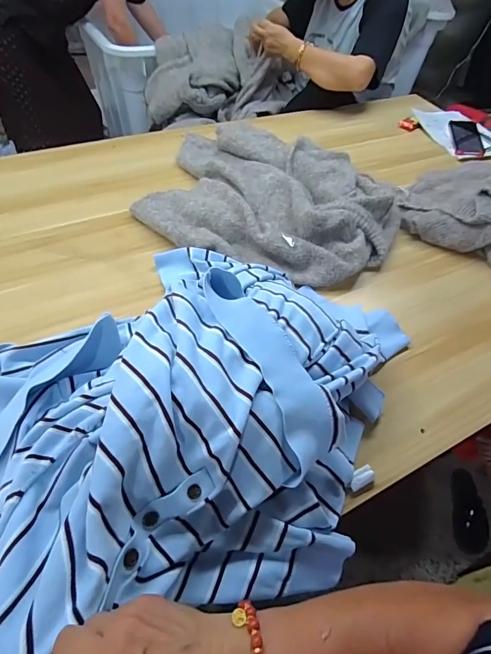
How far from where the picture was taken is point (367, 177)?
0.79m

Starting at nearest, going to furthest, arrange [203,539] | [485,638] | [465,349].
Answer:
1. [485,638]
2. [203,539]
3. [465,349]

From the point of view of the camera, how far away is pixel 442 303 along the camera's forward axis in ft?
2.30

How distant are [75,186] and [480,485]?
1.45 m

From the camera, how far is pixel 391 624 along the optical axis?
0.26 meters

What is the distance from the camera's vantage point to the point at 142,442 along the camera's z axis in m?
0.36

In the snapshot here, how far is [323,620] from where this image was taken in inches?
10.23

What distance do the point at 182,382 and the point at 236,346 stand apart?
7.4 cm

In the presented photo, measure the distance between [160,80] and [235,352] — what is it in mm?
1193

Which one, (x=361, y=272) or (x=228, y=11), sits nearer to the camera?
(x=361, y=272)

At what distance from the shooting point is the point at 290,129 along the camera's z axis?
1.12 m

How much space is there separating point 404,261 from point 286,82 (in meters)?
0.99

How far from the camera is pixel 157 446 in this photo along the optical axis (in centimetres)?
36.2

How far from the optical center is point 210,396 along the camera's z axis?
14.80 inches

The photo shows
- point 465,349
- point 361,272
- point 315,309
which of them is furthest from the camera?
point 361,272

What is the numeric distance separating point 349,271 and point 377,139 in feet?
2.17

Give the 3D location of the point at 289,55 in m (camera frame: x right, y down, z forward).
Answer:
(0.130, -0.795, 1.086)

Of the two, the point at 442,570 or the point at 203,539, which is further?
the point at 442,570

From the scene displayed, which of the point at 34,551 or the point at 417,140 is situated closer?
the point at 34,551

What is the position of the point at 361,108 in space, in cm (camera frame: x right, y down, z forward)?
(37.7, -71.4, 121.1)

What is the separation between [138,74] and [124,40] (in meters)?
0.16

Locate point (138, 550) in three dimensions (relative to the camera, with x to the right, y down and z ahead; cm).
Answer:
(-9.7, 20.3, 33.6)

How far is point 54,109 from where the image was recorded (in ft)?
4.56
